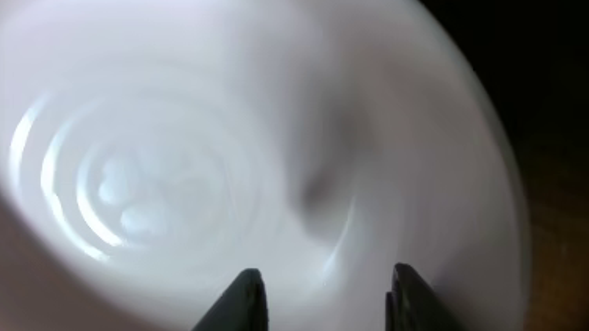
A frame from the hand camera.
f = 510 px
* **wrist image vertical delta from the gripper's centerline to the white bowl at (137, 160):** 13 mm up
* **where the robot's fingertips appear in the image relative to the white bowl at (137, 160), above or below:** below
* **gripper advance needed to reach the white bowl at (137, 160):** 35 mm
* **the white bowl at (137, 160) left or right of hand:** left
